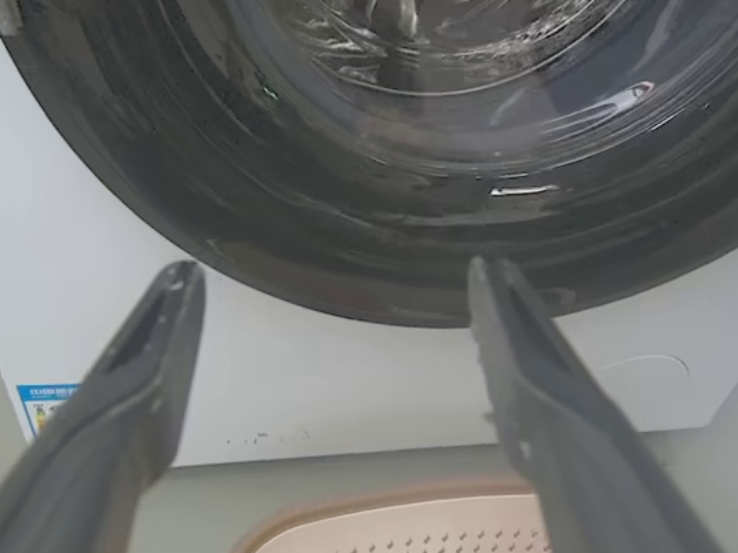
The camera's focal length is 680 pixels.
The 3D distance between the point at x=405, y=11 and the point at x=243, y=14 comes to 10.2 cm.
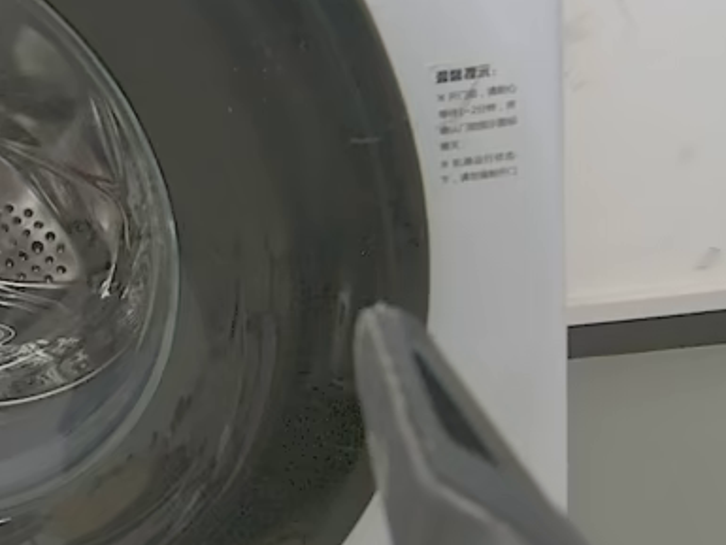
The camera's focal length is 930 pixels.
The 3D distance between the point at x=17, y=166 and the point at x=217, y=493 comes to 17.7 cm.
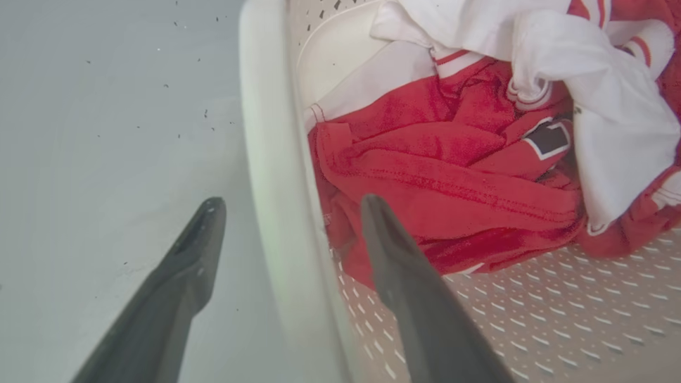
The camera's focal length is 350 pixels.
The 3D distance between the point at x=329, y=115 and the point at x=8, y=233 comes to 25.7 cm.
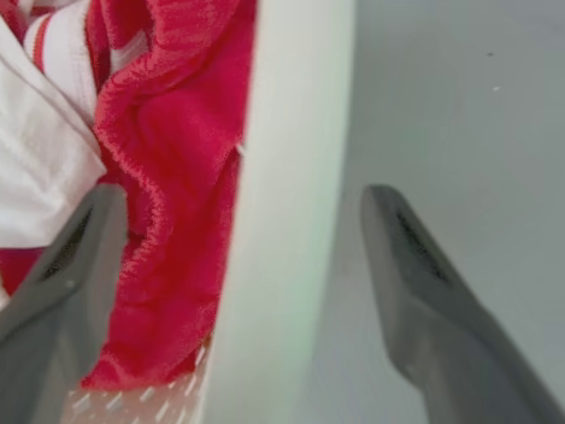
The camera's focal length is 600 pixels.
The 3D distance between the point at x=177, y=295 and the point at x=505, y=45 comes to 15.0 cm.
